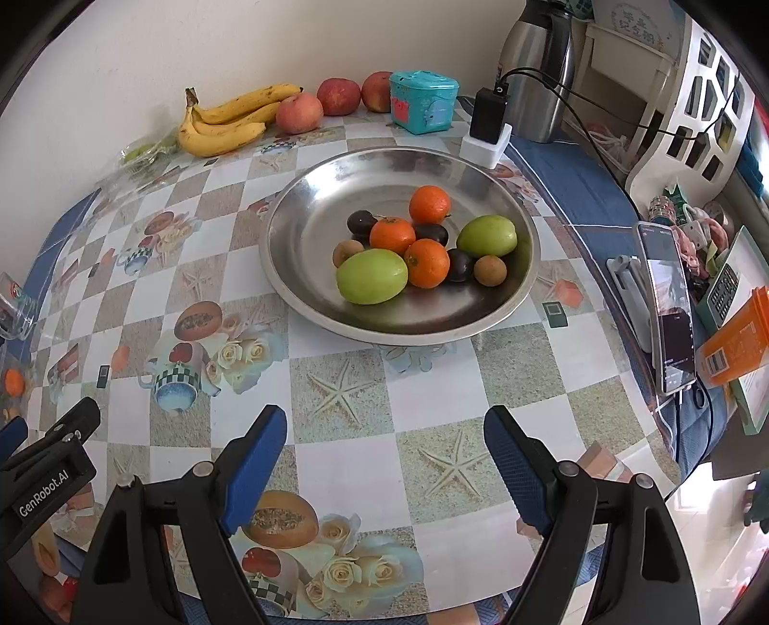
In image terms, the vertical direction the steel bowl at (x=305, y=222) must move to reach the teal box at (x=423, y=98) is up.
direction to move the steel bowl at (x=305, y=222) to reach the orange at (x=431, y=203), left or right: right
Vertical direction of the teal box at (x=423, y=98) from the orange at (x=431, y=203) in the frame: up
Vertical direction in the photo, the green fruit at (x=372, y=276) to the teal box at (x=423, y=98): up.
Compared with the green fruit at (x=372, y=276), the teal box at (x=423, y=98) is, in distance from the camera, farther.
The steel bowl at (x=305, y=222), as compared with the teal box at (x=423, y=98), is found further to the left in the image.
